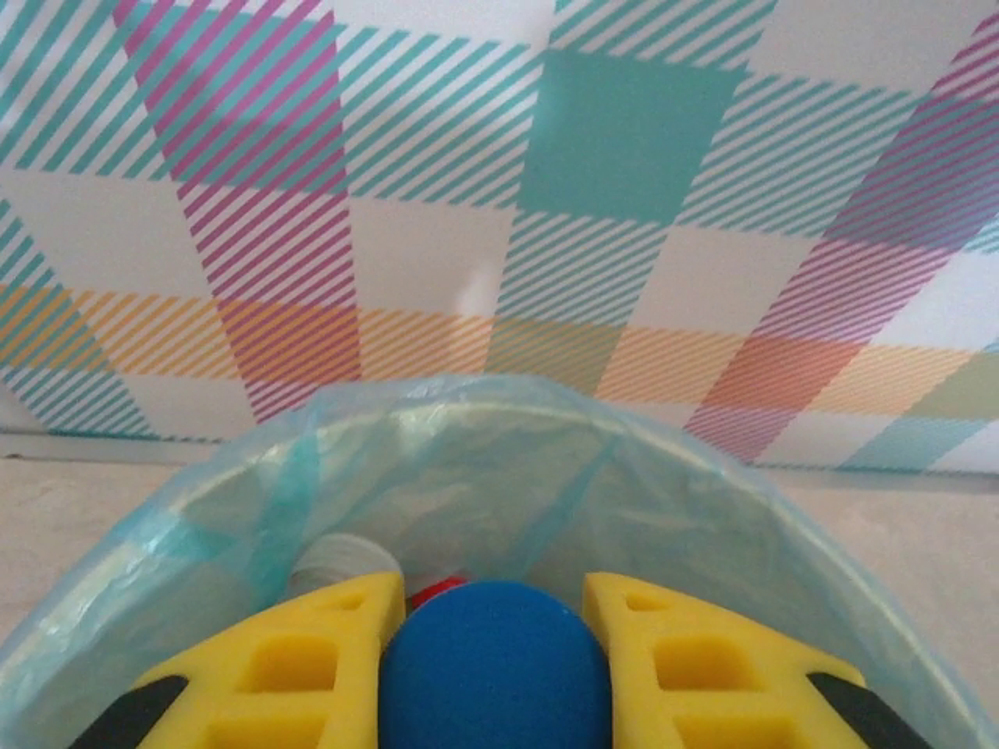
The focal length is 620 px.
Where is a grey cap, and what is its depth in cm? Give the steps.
Pixel: (336, 556)
Endpoints: (294, 568), (387, 552)
Size in the image = √((387 - 294)² + (568 - 552)²) = 94 px
Physical size ≈ 3.4 cm
Distance from the camera = focal length × physical size / size in the image = 620 × 3.4 / 94 = 22.4 cm
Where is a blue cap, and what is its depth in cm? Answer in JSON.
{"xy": [495, 671], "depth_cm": 7.4}
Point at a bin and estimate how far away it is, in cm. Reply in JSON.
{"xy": [781, 523], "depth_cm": 18.8}
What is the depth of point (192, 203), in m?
0.318
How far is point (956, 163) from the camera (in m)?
0.305
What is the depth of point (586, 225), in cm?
33.5
